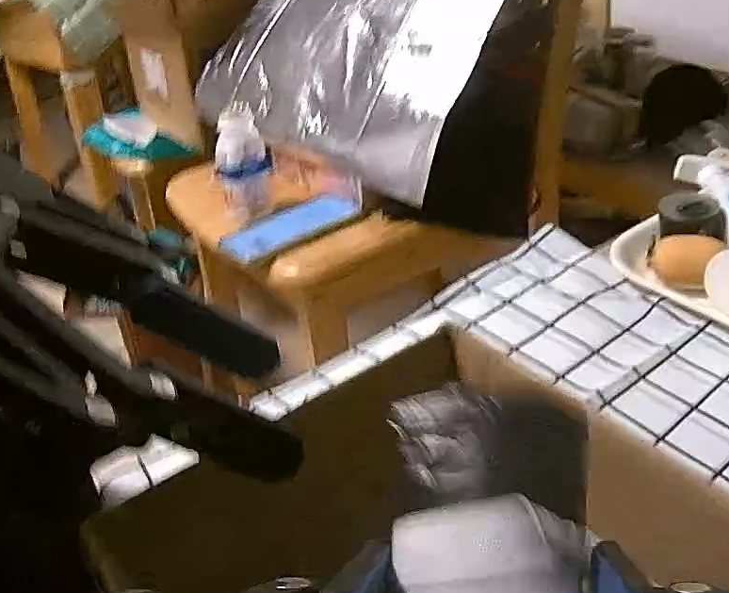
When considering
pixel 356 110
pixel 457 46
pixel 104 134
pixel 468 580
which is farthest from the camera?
pixel 104 134

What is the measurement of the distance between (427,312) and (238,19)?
26.54 inches

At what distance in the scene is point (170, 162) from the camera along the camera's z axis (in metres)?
1.104

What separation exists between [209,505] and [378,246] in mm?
546

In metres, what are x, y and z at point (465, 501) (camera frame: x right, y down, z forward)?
(0.018, 0.037, 0.124)

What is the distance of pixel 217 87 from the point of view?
99.1 cm

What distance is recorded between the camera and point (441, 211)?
31.26 inches

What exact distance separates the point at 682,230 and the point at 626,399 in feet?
0.664

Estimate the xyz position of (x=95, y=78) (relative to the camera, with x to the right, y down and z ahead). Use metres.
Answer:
(-0.621, -0.499, 1.479)

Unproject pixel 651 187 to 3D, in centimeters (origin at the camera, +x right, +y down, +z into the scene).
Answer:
(40.2, -16.4, 94.5)

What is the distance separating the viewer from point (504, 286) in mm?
609

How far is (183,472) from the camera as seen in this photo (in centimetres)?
23.0

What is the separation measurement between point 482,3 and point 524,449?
0.690 m

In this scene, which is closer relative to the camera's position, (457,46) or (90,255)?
(90,255)

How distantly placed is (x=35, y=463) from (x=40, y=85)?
8.871ft

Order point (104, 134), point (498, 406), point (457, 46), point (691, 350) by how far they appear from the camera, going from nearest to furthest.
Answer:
point (498, 406), point (691, 350), point (457, 46), point (104, 134)

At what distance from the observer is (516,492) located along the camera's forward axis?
0.123 meters

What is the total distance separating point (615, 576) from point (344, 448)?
0.565 ft

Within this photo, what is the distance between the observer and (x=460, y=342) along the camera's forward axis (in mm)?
281

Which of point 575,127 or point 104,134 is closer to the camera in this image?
point 575,127

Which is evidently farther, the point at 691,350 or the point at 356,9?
the point at 356,9

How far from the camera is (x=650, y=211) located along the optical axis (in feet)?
3.165

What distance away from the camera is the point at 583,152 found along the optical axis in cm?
104.6
